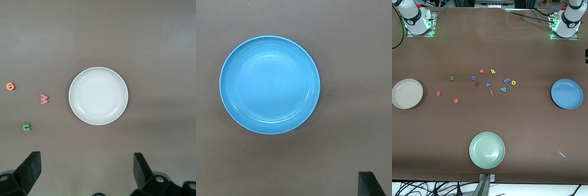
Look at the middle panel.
Query: Can you estimate how wide the blue plate located at (270,85) actually is?
Result: ~19.8 cm
Query: The blue plate located at (270,85) is how far from the camera?
Result: ~57.3 cm
